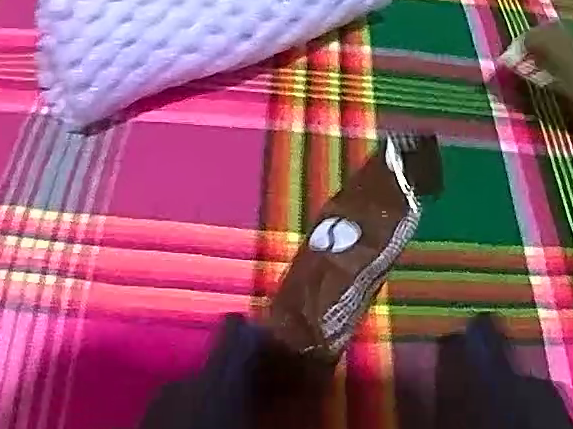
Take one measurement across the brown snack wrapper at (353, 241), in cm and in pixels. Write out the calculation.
Actual size ≈ 1.9 cm
Edges: (317, 220), (394, 266)
Apparent size = √((394 - 317)² + (266 - 220)²) = 90 px
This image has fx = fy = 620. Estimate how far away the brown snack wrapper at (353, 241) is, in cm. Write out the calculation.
Distance from the camera = focal length × actual size / apparent size = 620 × 1.9 / 90 = 13.1 cm
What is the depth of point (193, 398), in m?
0.086
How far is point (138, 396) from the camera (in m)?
0.117
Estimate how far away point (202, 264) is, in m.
0.140
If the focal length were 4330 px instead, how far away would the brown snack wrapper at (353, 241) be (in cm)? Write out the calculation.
Distance from the camera = focal length × actual size / apparent size = 4330 × 1.9 / 90 = 91.4 cm
